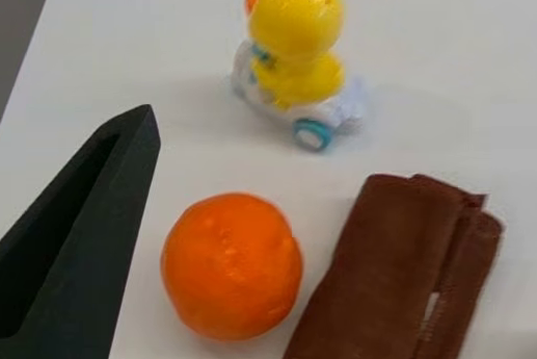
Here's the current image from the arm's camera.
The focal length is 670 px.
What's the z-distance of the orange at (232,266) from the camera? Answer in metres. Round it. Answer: 0.33 metres
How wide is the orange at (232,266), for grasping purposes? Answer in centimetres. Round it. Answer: 7 centimetres
